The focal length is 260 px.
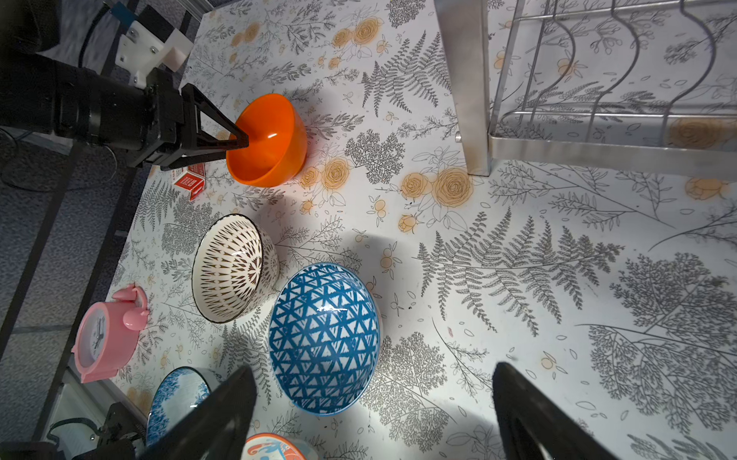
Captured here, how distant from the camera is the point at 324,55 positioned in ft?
1.249

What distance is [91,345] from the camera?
1.372ft

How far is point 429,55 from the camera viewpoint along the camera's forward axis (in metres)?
0.305

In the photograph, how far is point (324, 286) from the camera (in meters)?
0.268

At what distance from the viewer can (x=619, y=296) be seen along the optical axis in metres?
0.191

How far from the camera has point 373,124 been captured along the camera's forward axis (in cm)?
31.8

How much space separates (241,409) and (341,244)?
22.5cm

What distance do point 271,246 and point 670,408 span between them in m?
0.347

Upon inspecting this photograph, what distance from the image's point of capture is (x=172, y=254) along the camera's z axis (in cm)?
43.5

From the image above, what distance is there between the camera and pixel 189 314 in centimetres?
38.6

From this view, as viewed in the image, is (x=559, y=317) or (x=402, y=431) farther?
(x=402, y=431)

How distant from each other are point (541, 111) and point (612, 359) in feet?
0.618

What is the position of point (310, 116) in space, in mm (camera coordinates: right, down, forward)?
(-87, -153, 366)

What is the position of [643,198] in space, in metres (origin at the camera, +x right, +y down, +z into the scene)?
(0.209, -0.024, 0.198)

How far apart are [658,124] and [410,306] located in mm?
245

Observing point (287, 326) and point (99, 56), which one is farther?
point (99, 56)

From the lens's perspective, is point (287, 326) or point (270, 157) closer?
point (287, 326)
